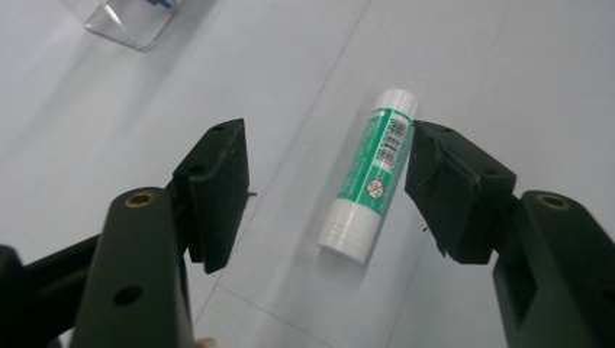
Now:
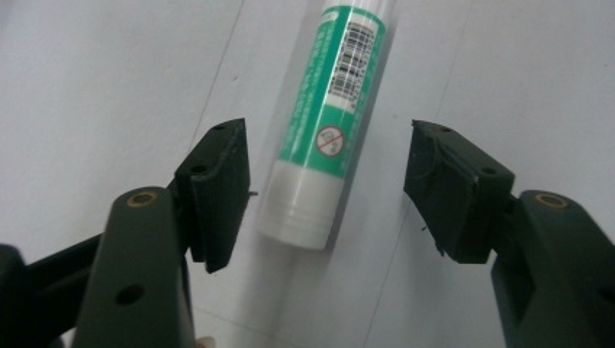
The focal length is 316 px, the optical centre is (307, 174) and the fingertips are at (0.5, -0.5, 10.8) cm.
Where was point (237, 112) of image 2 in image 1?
[305, 167]
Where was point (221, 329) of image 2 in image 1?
[273, 327]
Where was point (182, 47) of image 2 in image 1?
[272, 119]
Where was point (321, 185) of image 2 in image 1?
[366, 216]
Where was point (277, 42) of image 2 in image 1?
[338, 125]
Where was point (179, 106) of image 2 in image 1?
[265, 157]
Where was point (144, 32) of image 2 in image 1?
[248, 106]
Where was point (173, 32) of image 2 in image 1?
[268, 109]
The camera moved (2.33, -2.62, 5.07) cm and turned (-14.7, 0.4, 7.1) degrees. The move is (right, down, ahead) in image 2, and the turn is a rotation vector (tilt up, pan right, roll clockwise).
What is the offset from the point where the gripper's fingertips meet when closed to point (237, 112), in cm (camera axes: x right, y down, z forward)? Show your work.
Same point in image 1: (305, 167)
Lens distortion: small
Corrected for the turn = (305, 167) rotated by (14.7, -0.4, -7.1) degrees = (297, 84)
Disparity in x = 297 - 237 = 60 px
Pixels from centre = 297 - 307 = -10 px
Depth = (focal length × move right - pixels from centre × move ahead) / disparity = (316 × 2.33 - (-10) × 5.07) / 60 = (736.28 - (-50.7)) / 60 = 786.98 / 60 = 13.1 cm
Right of the camera = (x - centre x) × depth / focal length = (237 - 307) × 13.1 / 316 = -2.9 cm
Down from the camera = (y - centre y) × depth / focal length = (112 - 174) × 13.1 / 316 = -2.6 cm
From the fingertips = (right, down, depth) - fingertips = (-2.9, -2.6, 13.1) - (0.5, -0.5, 10.8) = (-3.4, -2.1, 2.3) cm
If I closed now, would that point be between the fingertips? no
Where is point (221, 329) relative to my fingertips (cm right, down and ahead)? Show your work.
Same point in image 1: (273, 327)
Lens distortion: small
Corrected for the turn = (273, 327) rotated by (14.7, -0.4, -7.1) degrees = (287, 239)
Disparity in y = 239 - 329 = -90 px
Pixels from centre = 239 - 174 = 65 px
Depth = (focal length × move down - pixels from centre × move ahead) / disparity = (316 × (-2.62) - 65 × 5.07) / (-90) = (-827.92 - 329.55) / (-90) = -1157.47 / (-90) = 12.9 cm
Right of the camera = (x - centre x) × depth / focal length = (221 - 307) × 12.9 / 316 = -3.5 cm
Down from the camera = (y - centre y) × depth / focal length = (329 - 174) × 12.9 / 316 = 6.3 cm
From the fingertips = (right, down, depth) - fingertips = (-3.5, 6.3, 12.9) - (0.5, -0.5, 10.8) = (-4.0, 6.8, 2.1) cm
If I closed now, would that point be between the fingertips? no
